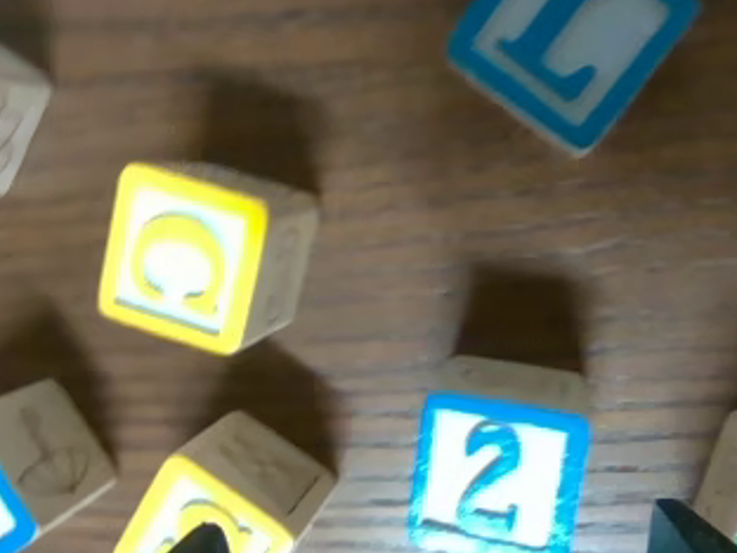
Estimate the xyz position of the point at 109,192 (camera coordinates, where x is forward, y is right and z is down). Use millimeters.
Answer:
(180, -59, -19)

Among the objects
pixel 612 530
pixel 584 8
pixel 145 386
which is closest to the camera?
pixel 584 8

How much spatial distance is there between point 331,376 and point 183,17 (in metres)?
0.085

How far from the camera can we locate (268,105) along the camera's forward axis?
168mm

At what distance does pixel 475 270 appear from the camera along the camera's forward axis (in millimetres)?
161

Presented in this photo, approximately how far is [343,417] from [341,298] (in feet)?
0.088

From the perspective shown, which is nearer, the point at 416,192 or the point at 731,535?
the point at 731,535

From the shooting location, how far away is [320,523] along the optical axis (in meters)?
0.177

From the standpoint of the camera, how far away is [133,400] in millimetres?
185

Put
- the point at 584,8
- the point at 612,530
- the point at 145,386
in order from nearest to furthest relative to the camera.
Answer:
the point at 584,8, the point at 612,530, the point at 145,386

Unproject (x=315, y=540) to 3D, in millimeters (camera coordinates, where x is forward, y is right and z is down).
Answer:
(178, -12, 61)

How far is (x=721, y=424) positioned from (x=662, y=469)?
1.5 centimetres

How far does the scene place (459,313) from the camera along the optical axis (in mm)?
163

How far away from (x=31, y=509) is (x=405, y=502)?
7.9cm

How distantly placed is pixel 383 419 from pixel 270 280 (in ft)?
0.143

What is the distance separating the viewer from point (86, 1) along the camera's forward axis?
17.6cm

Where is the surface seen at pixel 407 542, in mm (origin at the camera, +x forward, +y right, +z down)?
(172, 9, 61)

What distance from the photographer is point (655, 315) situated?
0.153 meters

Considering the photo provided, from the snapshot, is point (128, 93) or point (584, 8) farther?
point (128, 93)

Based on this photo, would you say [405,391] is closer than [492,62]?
No

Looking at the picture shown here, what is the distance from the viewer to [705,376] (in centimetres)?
15.2

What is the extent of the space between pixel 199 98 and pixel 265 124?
1.6 cm

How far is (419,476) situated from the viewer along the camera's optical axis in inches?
5.41
